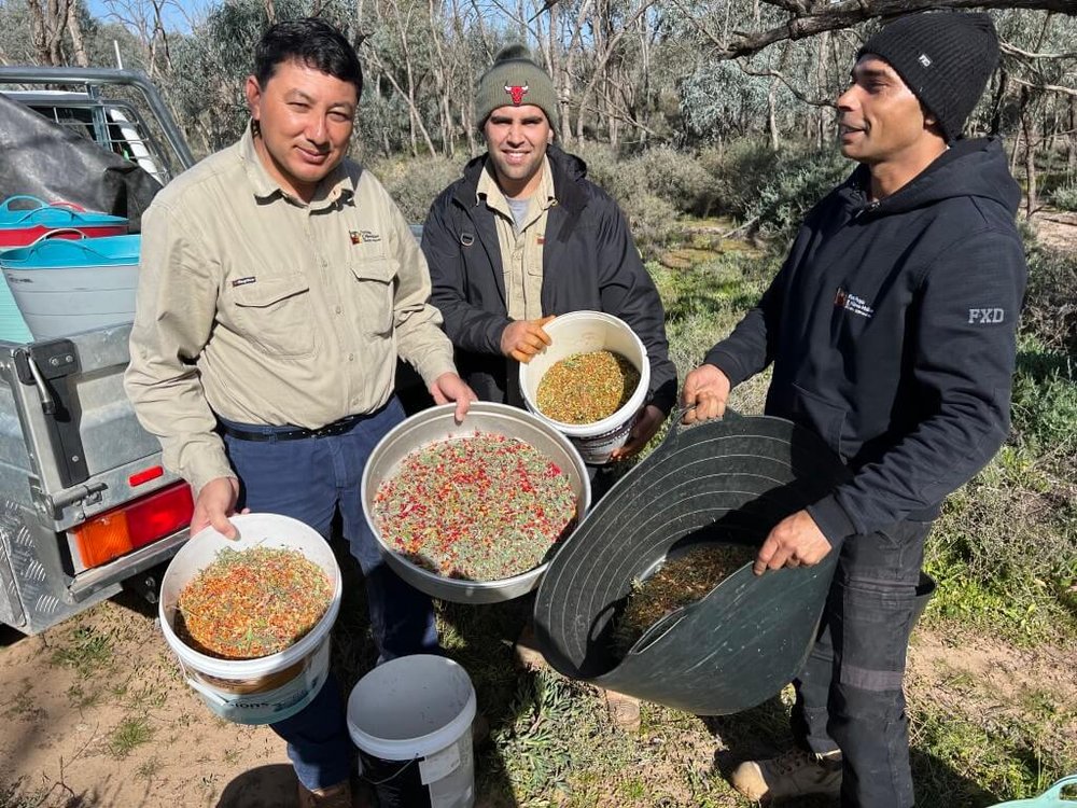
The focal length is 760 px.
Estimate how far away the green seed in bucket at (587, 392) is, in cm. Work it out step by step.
Edges: (537, 386), (637, 386)
Actual span: about 36.1 cm
Span in the image = 637 - 537 = 100 px
Depth = focal length * actual span / span in the image = 760 * 36.1 / 100 = 274.4 cm
